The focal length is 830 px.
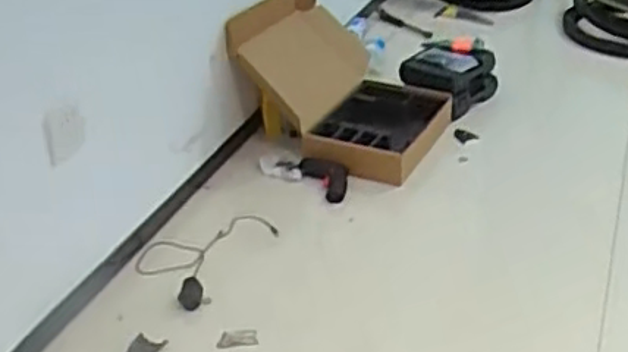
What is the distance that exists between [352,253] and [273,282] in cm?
18.5

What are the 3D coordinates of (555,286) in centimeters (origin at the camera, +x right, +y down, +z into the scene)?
(46.9, 21.6, 157.3)

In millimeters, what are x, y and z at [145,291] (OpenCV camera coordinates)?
(-322, 223, 1636)

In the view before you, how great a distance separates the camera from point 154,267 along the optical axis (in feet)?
5.58

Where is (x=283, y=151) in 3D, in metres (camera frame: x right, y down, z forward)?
(-0.072, -0.059, 2.056)

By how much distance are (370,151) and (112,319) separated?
70.9cm

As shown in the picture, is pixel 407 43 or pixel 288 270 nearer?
pixel 288 270

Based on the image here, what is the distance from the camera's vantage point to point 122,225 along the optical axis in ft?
5.55

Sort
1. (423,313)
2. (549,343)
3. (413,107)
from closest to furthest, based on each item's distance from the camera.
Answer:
(549,343) → (423,313) → (413,107)

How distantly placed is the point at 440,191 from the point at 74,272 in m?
0.85

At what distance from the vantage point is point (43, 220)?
4.766 ft

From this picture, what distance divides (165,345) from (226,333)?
110 millimetres

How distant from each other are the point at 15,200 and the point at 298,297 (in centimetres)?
55.5

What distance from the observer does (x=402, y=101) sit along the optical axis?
7.162 feet

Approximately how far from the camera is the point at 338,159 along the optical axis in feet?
6.40

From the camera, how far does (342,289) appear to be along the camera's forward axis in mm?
1657

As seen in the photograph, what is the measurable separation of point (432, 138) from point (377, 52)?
1.751 feet

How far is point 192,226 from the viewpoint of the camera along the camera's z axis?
178.6cm

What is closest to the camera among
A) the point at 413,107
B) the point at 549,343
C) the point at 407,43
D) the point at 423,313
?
the point at 549,343

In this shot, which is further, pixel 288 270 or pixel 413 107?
pixel 413 107

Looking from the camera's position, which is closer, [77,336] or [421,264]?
[77,336]

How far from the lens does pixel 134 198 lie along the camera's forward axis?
1.71m

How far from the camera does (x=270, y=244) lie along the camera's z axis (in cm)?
177.4
